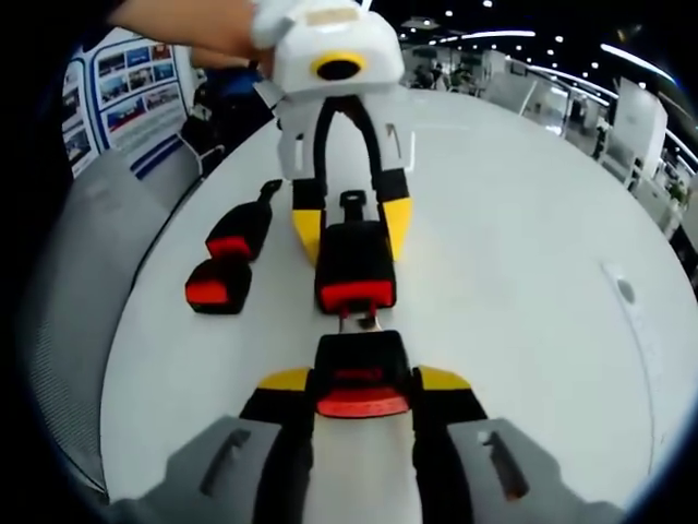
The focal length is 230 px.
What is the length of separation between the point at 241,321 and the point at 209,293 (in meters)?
0.033

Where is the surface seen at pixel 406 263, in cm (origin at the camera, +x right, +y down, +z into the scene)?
(3.9, -0.2, 18.1)

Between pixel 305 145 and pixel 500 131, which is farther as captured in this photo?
pixel 500 131

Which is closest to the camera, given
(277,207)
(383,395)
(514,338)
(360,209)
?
(383,395)

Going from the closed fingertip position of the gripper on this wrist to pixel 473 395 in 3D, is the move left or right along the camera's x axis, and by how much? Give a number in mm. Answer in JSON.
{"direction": "right", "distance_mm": 42}

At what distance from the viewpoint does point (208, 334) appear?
0.150 metres

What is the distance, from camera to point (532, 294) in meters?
0.148

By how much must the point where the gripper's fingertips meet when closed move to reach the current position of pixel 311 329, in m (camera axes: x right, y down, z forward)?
(-0.035, -0.020, 0.024)

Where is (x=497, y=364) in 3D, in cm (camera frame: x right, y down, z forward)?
(9.1, 6.3, 11.9)

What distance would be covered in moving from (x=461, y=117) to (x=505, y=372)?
721mm

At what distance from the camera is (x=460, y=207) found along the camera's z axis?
0.227m

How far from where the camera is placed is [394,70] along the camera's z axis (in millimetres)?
94

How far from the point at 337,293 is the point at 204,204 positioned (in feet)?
0.975

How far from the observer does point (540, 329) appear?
0.420ft

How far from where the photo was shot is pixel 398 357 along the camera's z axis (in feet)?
0.357

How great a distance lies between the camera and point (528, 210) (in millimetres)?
222

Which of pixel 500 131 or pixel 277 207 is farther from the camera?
pixel 500 131

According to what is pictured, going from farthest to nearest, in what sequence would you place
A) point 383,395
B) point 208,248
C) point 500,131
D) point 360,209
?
point 500,131, point 360,209, point 208,248, point 383,395

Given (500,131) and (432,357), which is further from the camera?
(500,131)

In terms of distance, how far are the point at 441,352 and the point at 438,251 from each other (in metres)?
0.089

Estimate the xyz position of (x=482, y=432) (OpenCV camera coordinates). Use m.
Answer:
(0.038, 0.051, 0.049)

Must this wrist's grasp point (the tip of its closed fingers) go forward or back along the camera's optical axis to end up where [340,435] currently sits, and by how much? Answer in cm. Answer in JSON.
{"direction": "back", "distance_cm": 2.2}

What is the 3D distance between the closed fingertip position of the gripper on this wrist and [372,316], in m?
0.035

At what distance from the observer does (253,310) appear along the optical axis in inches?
6.41

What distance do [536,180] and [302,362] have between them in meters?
0.413

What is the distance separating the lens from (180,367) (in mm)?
129

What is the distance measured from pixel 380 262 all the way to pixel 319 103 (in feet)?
0.380
